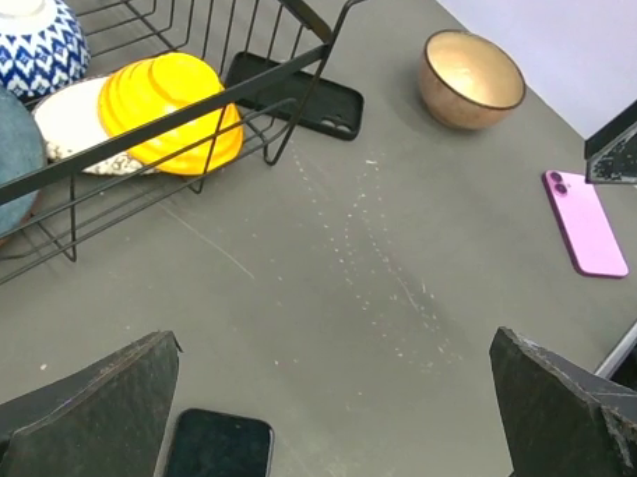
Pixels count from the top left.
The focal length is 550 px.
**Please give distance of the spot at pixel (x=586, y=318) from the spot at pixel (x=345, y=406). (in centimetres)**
It comes to 29 cm.

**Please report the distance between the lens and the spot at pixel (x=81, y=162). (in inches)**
Roughly 12 in.

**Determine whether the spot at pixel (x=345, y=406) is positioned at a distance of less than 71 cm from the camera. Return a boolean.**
true

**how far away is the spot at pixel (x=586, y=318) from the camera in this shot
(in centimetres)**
It's roughly 56 cm from the lens.

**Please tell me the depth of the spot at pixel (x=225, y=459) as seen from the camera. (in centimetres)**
I'd estimate 37 cm.

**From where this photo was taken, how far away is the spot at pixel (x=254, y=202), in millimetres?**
The camera is 515 mm from the spot at pixel (x=254, y=202).

